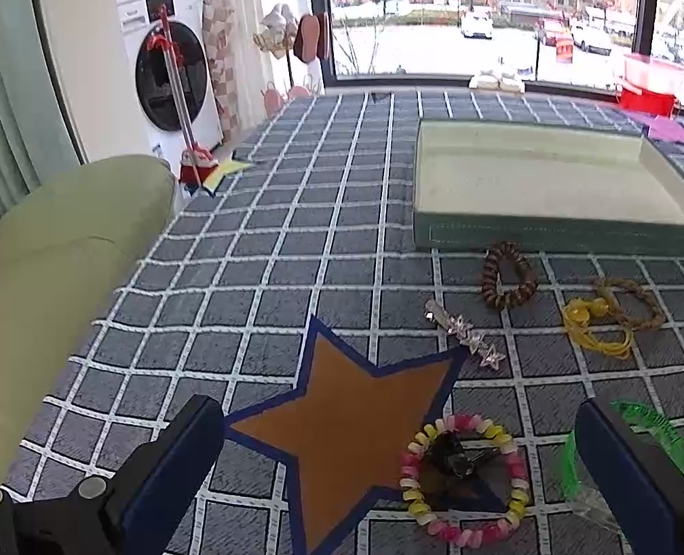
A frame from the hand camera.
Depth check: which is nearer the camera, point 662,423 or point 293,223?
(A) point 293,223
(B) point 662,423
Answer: (B) point 662,423
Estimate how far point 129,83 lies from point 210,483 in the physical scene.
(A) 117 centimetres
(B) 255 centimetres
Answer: (A) 117 centimetres
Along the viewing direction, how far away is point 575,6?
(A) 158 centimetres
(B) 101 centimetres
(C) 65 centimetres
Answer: (A) 158 centimetres
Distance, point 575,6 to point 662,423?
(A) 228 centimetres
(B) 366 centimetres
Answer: (A) 228 centimetres
